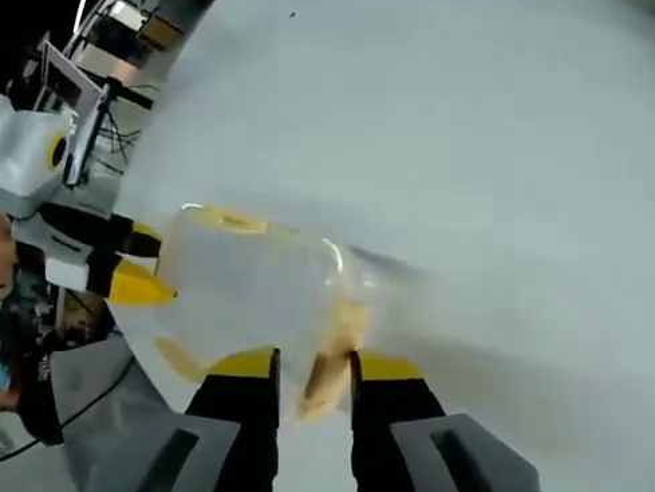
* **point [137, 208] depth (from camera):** 18 inches
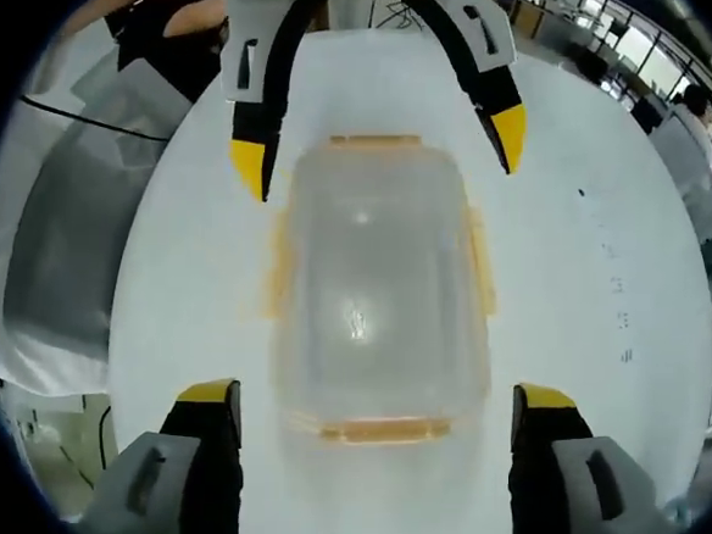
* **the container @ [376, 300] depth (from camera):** 8 inches
